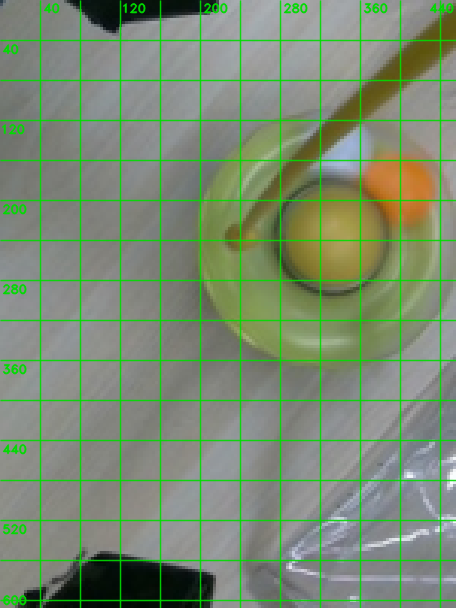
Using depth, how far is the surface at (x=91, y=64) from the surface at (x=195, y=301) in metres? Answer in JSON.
{"value_m": 0.110}
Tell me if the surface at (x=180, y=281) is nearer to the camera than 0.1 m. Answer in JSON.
{"value": false}
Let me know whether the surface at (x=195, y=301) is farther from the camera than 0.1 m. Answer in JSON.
{"value": true}
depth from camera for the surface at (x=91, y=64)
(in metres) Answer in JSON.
{"value_m": 0.223}
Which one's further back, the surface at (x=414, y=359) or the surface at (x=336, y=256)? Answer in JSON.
{"value": "surface at (x=414, y=359)"}
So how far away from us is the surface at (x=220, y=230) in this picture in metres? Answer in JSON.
{"value_m": 0.173}
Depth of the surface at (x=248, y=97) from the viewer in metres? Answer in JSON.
{"value_m": 0.223}
